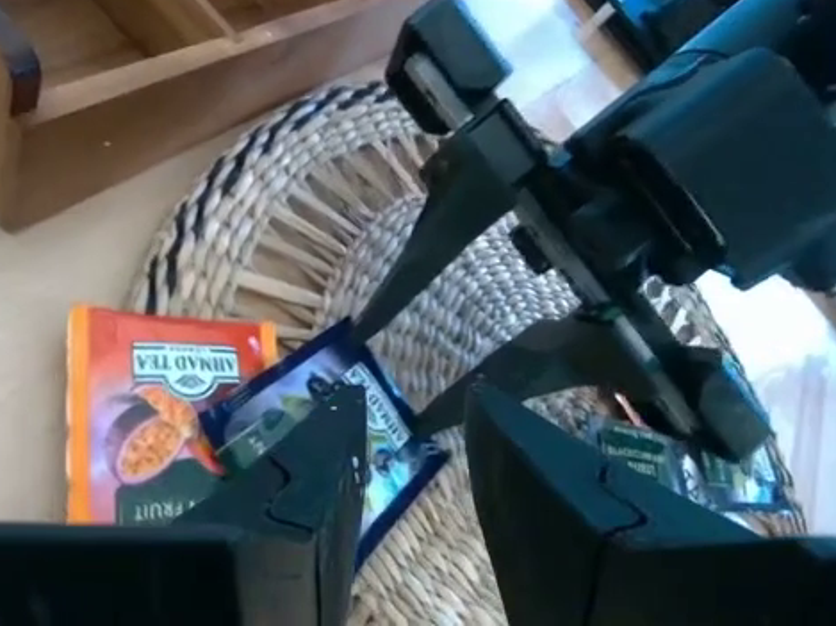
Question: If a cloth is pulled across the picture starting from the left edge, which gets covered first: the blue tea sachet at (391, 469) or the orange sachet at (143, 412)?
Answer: The orange sachet

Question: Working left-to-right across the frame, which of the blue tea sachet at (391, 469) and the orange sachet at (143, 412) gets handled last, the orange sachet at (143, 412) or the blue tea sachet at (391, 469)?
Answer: The blue tea sachet

